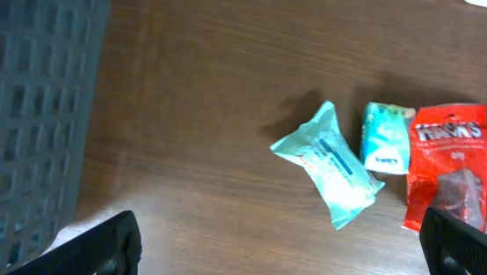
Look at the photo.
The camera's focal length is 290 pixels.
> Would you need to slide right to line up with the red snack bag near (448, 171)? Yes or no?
yes
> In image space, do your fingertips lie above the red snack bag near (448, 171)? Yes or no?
no
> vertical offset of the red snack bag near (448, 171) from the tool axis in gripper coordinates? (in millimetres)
down by 107 mm
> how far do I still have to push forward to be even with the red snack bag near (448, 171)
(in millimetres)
181 mm
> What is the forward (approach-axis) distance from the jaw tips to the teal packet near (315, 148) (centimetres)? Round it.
19 cm
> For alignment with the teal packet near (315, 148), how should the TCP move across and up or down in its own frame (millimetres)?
right by 35 mm / down by 87 mm
